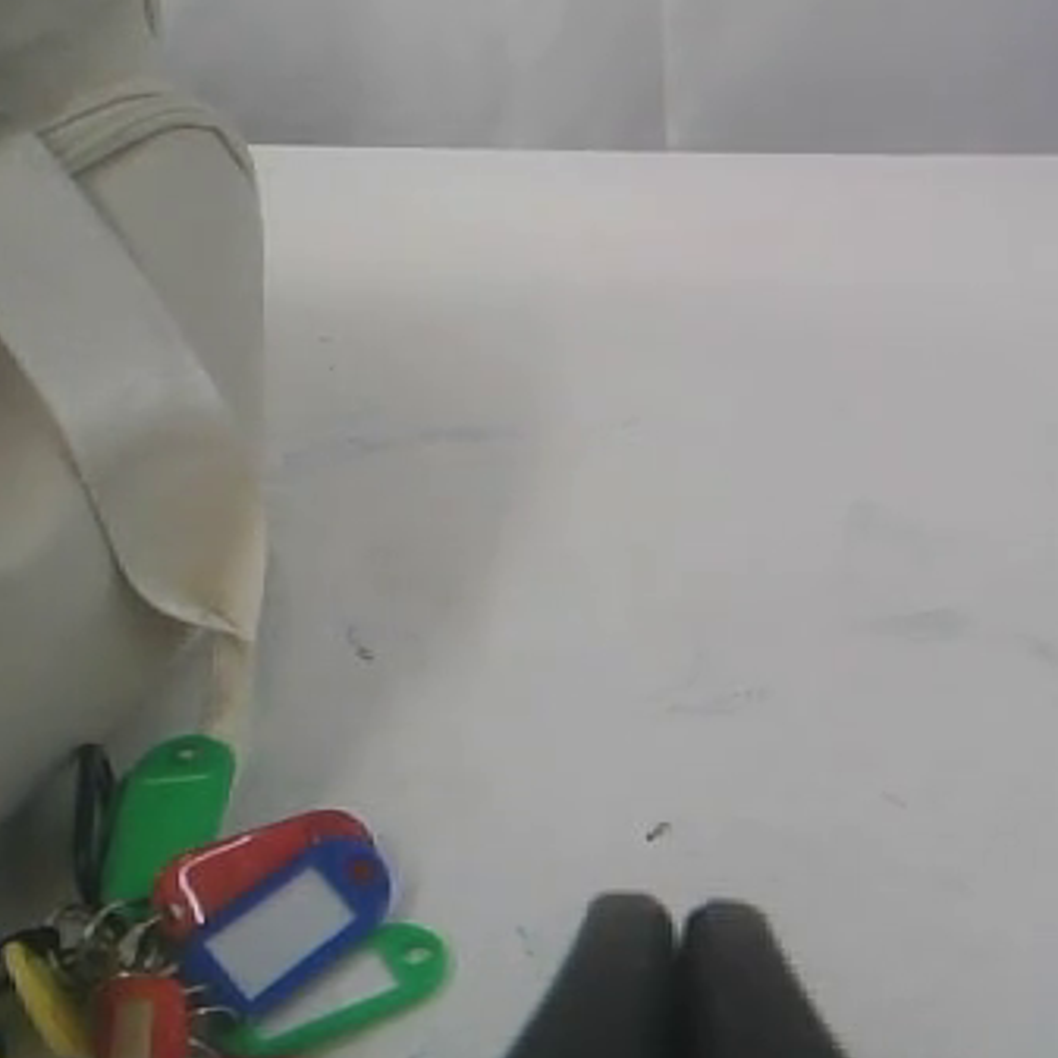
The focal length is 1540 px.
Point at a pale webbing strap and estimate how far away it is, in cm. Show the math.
Pixel: (149, 428)
Opposite edges: (69, 449), (202, 366)
Size in the image = sqrt((202 - 69)^2 + (449 - 366)^2) = 157 px
True size: about 3.6 cm
Distance = focal length * true size / size in the image = 1540 * 3.6 / 157 = 35.3 cm
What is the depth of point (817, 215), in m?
0.646
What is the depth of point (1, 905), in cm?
33.2
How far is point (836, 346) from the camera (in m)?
0.551
